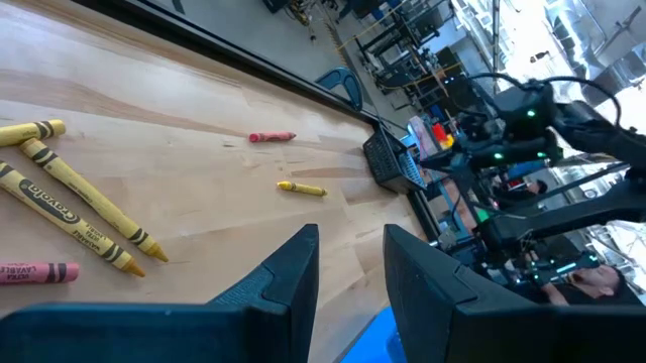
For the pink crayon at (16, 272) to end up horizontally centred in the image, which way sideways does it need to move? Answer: right
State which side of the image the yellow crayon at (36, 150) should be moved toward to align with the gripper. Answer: right
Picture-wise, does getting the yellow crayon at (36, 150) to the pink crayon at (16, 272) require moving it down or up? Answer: down
